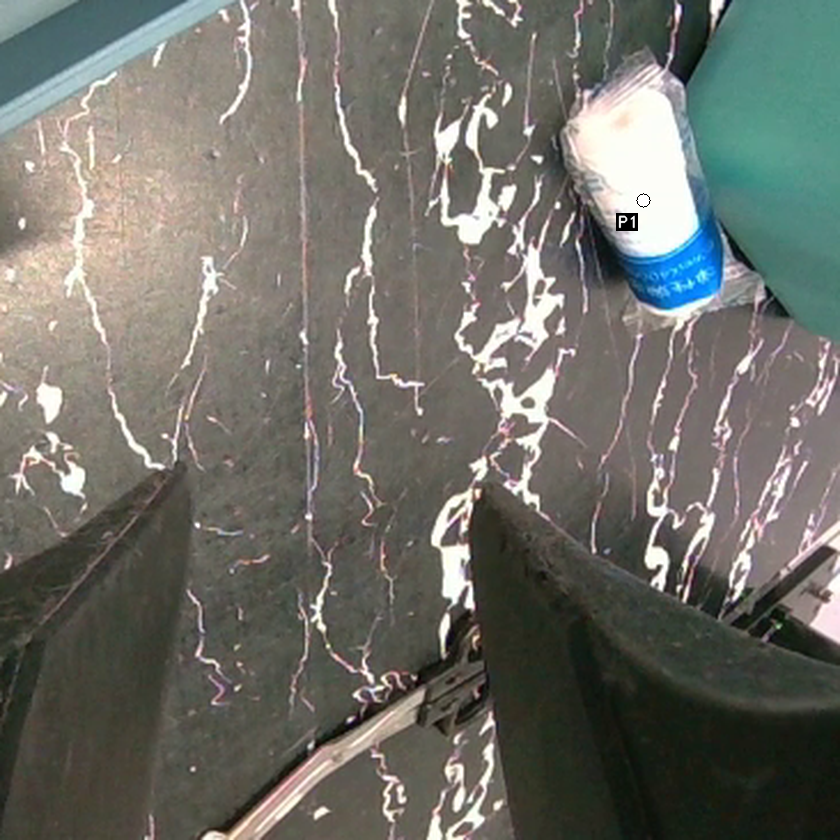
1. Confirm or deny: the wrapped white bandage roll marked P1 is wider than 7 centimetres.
no
